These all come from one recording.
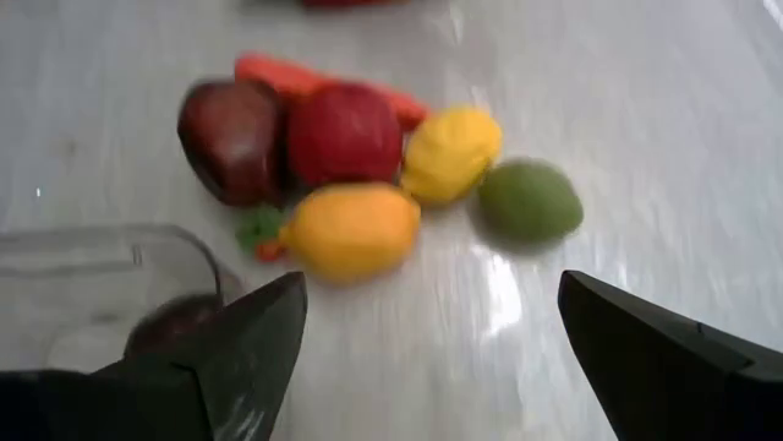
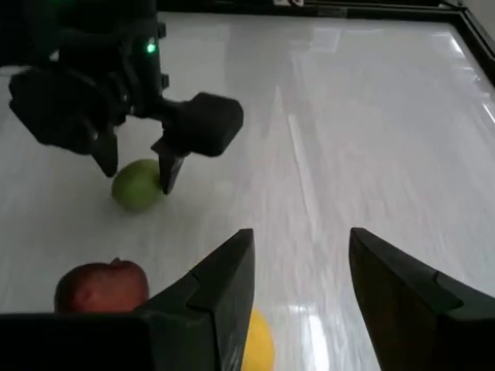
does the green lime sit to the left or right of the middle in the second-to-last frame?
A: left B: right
B
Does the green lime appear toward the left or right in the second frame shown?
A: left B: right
A
